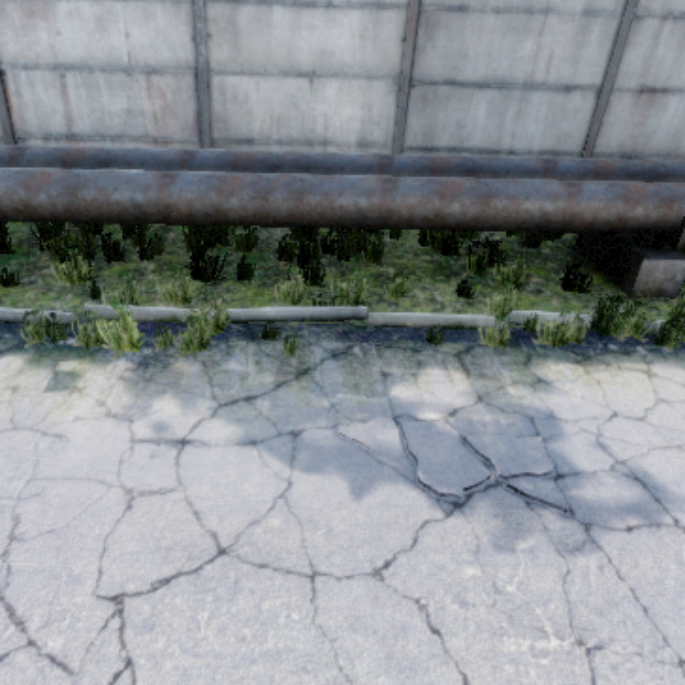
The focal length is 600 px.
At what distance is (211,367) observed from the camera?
5.60 metres

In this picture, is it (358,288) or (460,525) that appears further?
(358,288)

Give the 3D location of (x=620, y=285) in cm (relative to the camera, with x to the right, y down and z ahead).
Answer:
(335, -70, 760)

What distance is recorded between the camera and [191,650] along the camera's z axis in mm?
3314

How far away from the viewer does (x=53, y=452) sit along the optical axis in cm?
450

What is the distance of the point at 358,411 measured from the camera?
5.22 metres

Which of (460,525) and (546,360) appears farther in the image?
(546,360)

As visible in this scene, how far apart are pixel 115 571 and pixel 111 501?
593 mm

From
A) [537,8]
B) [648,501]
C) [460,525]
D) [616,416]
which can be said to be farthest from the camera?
[537,8]

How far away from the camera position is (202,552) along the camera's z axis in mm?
3860

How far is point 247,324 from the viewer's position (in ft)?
20.7

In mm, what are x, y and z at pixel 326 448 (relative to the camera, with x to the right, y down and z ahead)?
(-141, 841, 4784)

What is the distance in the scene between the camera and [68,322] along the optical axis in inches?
236

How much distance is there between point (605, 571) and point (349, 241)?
486 centimetres

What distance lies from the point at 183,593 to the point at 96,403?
6.83ft

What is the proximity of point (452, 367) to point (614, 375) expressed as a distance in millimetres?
1540

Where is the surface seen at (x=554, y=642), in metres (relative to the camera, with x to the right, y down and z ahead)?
(1.20, 1.72, 3.57)

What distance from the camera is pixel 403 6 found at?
8202mm

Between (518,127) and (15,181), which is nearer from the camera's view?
(15,181)

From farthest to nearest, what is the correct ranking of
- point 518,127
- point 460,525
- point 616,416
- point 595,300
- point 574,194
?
point 518,127, point 595,300, point 574,194, point 616,416, point 460,525

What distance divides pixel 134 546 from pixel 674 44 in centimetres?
944

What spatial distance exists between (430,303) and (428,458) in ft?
8.60

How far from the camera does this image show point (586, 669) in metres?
3.46
